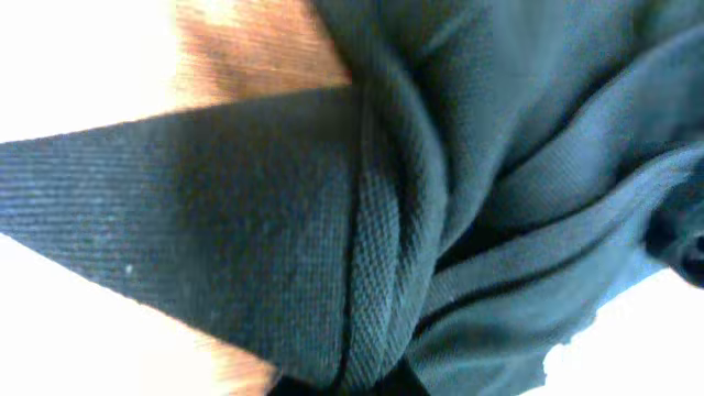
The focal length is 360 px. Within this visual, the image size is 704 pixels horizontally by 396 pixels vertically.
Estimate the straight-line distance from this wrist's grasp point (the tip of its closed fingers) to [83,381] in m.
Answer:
0.076

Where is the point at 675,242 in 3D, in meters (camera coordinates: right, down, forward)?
(0.195, 0.026, 0.213)

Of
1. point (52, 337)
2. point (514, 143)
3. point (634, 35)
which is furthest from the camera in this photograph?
point (634, 35)

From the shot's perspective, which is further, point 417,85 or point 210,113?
point 417,85

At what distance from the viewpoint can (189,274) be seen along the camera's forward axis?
80 mm

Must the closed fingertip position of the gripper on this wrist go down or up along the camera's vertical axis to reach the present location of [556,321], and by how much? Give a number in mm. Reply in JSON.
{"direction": "down", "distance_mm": 30}

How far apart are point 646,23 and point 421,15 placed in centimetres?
13.3

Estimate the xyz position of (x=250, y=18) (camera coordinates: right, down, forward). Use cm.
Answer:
(-2.5, -4.3, 8.5)

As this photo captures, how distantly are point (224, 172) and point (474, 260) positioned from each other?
0.340 feet

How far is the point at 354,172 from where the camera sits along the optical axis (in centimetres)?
8.6

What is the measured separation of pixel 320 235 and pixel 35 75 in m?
0.066

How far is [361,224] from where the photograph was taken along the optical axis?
8.3 cm

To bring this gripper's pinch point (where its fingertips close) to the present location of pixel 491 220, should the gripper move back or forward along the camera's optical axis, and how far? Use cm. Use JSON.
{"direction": "forward", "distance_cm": 5.3}

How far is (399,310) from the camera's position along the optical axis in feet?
0.276

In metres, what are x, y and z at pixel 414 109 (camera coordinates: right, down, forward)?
(0.016, -0.023, 0.093)

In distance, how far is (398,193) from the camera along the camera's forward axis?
8.8cm

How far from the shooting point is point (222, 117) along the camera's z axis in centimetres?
8.3

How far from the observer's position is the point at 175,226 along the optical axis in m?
0.079

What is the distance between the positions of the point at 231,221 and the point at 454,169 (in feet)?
0.220

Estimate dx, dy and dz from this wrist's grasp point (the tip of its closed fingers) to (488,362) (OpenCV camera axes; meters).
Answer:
(0.064, 0.042, 0.070)

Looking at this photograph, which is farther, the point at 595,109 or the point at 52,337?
the point at 595,109

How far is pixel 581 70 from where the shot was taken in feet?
0.497

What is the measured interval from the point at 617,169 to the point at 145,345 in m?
0.217

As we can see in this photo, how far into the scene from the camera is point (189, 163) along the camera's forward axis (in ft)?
0.261

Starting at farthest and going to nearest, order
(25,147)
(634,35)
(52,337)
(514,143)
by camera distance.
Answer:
1. (634,35)
2. (514,143)
3. (52,337)
4. (25,147)
